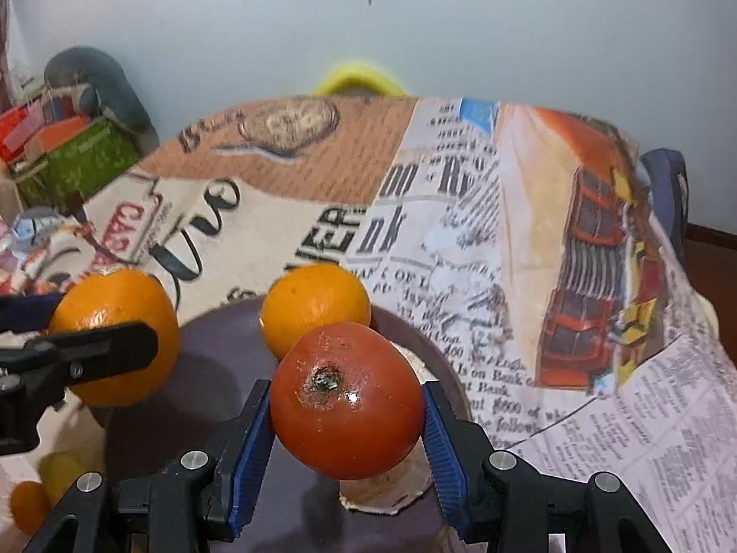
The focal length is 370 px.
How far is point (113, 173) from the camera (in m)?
1.234
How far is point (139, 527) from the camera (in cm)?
6.1
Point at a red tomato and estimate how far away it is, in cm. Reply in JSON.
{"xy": [347, 405], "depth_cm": 9.3}
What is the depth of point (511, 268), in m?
0.239
